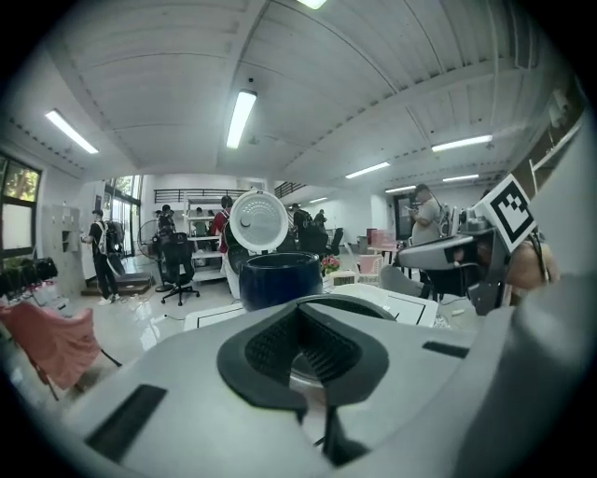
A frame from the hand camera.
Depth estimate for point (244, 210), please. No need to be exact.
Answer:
22 in
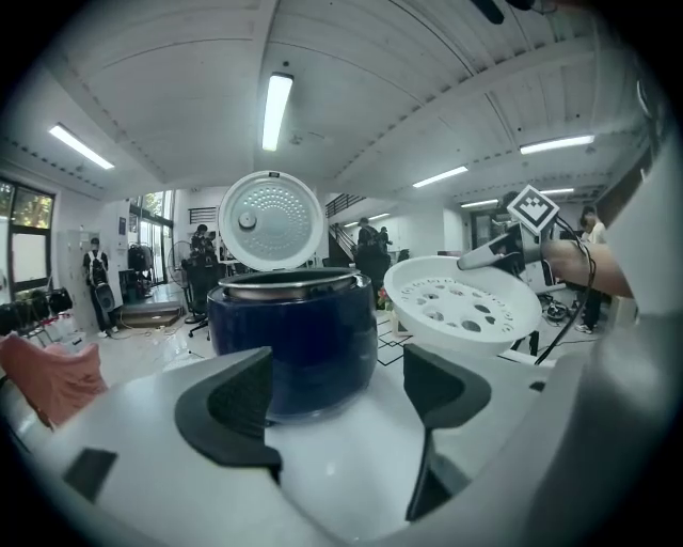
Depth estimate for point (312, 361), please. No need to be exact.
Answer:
7 in
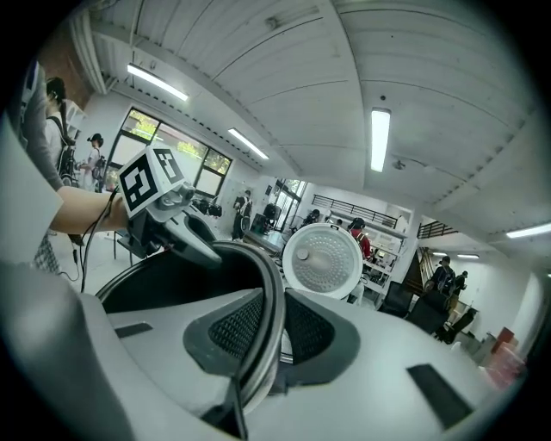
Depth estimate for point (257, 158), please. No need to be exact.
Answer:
167 in
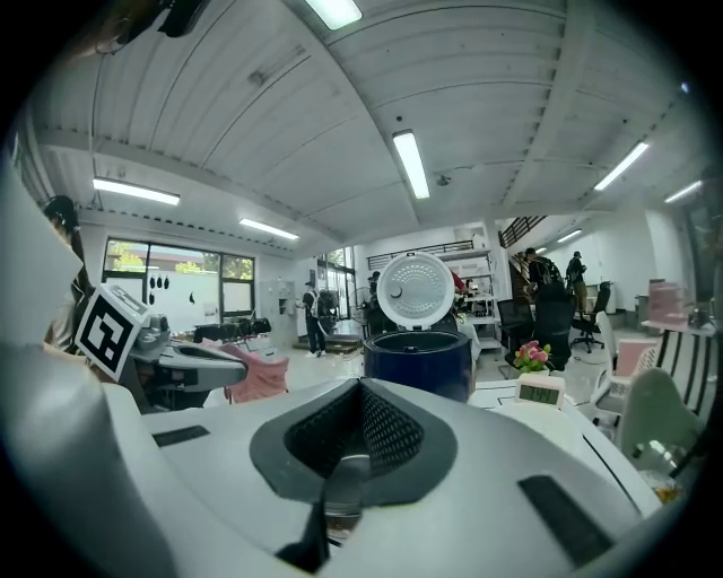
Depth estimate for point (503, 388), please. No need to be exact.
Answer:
17 in
